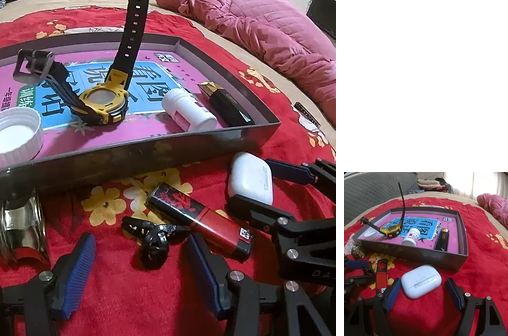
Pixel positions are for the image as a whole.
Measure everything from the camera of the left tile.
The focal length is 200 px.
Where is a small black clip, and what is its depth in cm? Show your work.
Location: (154, 237)
Edges: (149, 269), (156, 224)
Size in pixels = √((156 − 149)² + (269 − 224)²) = 46 px
True size ≈ 2.6 cm
Depth = focal length × true size / size in pixels = 200 × 2.6 / 46 = 11.3 cm
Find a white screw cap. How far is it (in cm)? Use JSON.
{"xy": [11, 137], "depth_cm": 11.8}
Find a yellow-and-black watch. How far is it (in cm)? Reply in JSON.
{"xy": [106, 104], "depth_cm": 13.9}
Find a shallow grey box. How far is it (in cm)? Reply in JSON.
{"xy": [112, 166], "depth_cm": 11.8}
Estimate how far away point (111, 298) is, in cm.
9.1
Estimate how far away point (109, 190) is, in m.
0.13
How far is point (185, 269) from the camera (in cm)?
10.8
